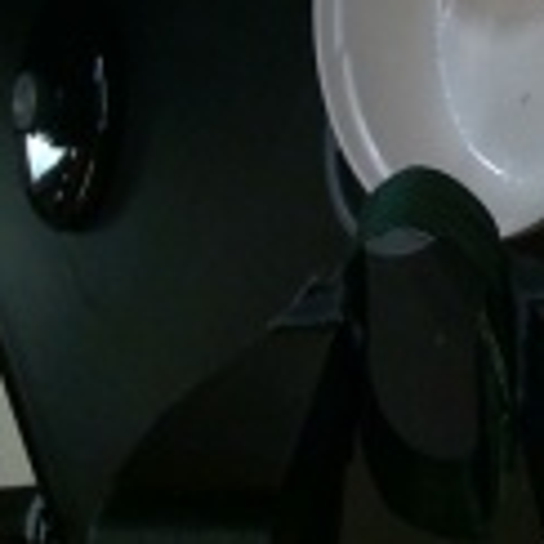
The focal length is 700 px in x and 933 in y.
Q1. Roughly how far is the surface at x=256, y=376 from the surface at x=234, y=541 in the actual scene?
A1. Around 0.027m.

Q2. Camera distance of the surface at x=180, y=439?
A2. I'd say 0.087m.

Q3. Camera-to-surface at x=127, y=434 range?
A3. Depth: 0.401m.

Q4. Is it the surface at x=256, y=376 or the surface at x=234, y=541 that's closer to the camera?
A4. The surface at x=234, y=541 is in front.

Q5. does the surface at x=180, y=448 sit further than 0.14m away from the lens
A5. No.

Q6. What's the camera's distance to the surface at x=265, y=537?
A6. 0.074m from the camera.

